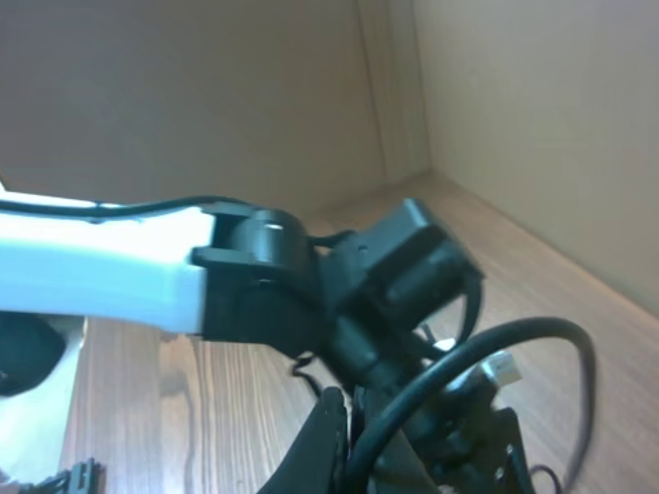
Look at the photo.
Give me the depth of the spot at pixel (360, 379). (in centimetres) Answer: 26.6 cm
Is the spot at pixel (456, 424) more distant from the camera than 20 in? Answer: no
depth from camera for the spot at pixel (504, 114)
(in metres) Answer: 0.695 m
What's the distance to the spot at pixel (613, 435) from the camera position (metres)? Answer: 0.453 m
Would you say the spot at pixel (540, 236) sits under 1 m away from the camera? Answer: yes
